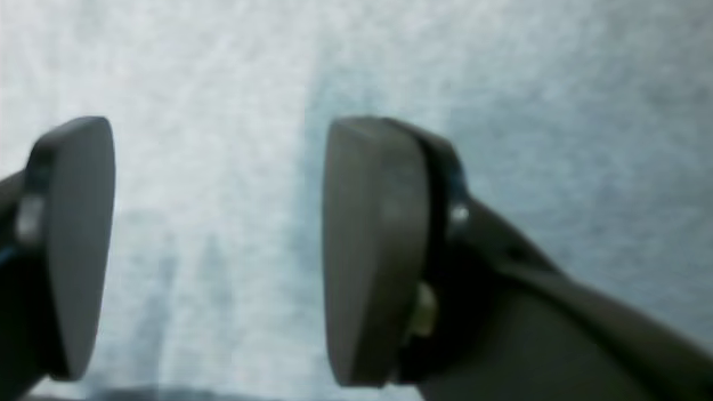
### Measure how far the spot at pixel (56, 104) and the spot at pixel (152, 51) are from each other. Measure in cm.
4cm

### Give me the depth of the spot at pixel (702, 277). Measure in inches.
9in

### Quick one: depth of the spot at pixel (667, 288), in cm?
24cm

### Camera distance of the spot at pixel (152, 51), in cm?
20cm

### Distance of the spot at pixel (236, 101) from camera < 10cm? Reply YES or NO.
NO

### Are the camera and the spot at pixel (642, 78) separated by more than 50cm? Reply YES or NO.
NO

